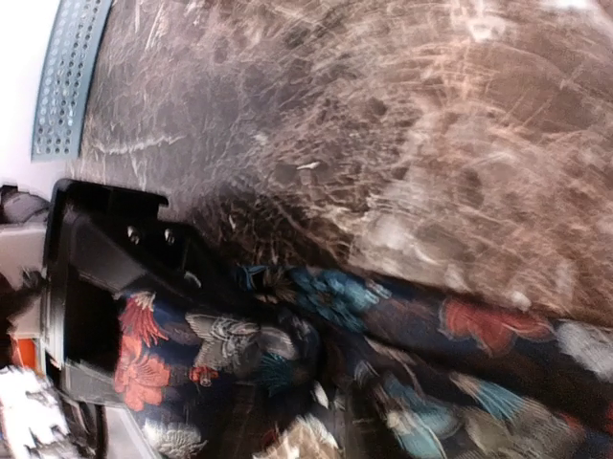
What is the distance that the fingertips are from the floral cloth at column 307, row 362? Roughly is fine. I'd put it at 1 centimetre.
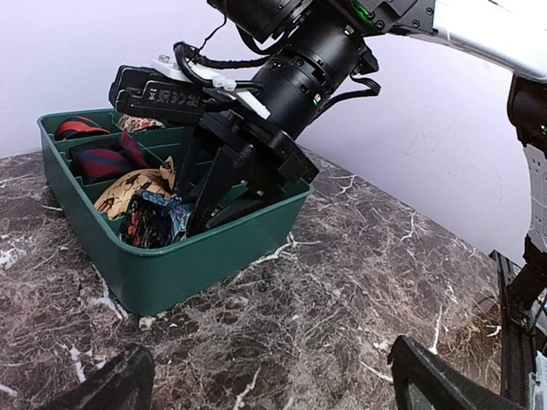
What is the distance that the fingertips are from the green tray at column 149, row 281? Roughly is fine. I'd put it at 13 centimetres.
